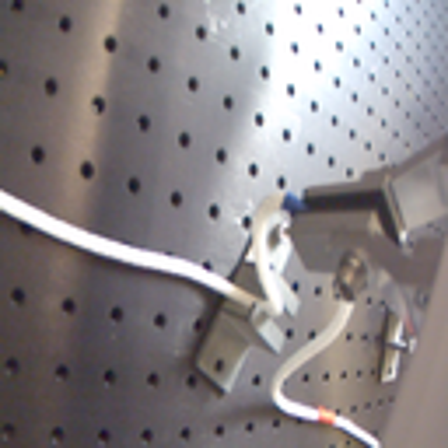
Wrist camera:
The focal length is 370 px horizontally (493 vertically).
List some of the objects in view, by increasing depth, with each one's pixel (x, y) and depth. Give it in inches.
1. white cable: [15, 208]; 5.5 in
2. metal bracket: [236, 330]; 8.5 in
3. metal bracket: [393, 348]; 12.6 in

